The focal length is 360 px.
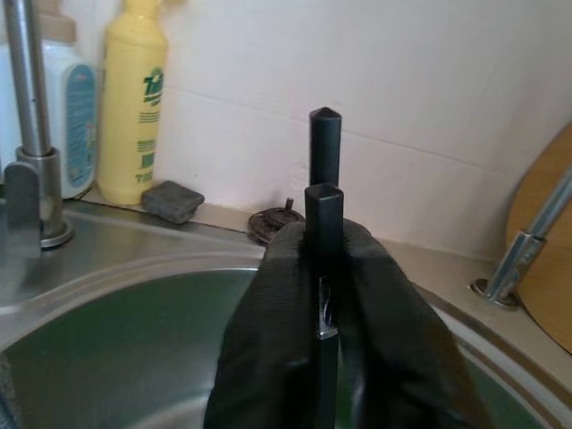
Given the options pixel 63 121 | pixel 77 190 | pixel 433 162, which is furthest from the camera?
pixel 433 162

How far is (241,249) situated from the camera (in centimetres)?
35.4

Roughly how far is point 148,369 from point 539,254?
39.7 cm

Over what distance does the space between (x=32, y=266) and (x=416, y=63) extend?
1.268 feet

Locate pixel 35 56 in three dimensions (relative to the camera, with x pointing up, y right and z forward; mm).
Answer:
(96, -155, 225)

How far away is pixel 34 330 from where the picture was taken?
0.221 m

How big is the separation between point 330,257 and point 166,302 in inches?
10.19

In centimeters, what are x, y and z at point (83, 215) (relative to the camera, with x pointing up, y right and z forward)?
(-0.5, -18.2, 32.6)

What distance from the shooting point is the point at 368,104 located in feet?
1.252

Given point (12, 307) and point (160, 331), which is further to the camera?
point (160, 331)

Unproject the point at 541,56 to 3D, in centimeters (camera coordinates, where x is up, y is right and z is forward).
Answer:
(16.1, 27.0, 37.7)

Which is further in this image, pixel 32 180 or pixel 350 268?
pixel 32 180

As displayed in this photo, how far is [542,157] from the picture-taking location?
1.390 feet

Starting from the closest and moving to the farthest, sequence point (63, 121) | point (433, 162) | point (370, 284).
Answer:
point (370, 284), point (63, 121), point (433, 162)

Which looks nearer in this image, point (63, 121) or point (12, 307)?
point (12, 307)

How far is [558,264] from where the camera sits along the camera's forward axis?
36.4 cm

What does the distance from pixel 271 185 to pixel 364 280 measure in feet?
1.130

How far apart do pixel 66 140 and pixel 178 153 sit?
0.349ft

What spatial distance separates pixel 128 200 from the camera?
35.4 cm

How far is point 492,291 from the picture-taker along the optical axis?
0.385 metres

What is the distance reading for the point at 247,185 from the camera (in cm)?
40.7

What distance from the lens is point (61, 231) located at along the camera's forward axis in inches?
11.35

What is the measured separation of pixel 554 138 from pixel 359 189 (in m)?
0.237
